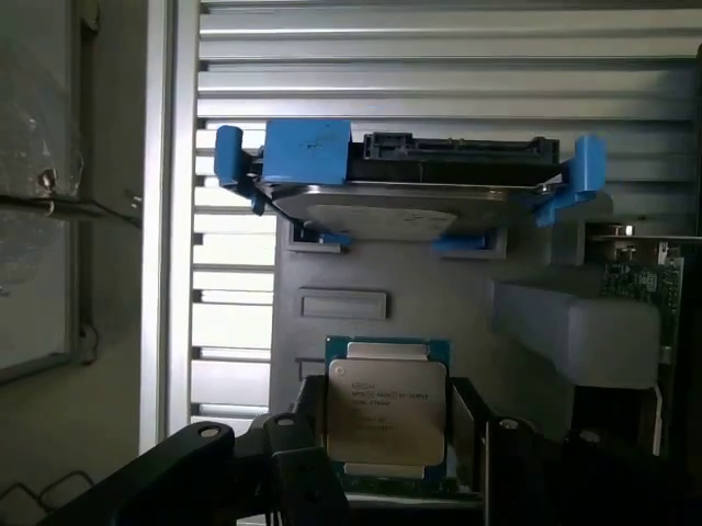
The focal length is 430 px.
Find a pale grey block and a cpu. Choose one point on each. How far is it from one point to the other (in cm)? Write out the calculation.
Pale grey block: at (570, 328), depth ≈ 14.6 cm
Cpu: at (387, 399), depth ≈ 13.5 cm
Difference across the image ≈ 6.7 cm
Depth difference = 14.6 - 13.5 = 1.1 cm
Total distance = √(difference across the image² + depth difference²) = √(6.7² + 1.1²) = 6.8 cm
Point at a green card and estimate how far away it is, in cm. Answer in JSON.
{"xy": [636, 281], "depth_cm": 22.1}
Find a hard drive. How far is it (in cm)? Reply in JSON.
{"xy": [406, 203], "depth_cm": 15.1}
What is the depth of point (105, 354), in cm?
115.6
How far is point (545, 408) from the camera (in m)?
0.273
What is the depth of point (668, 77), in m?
0.277
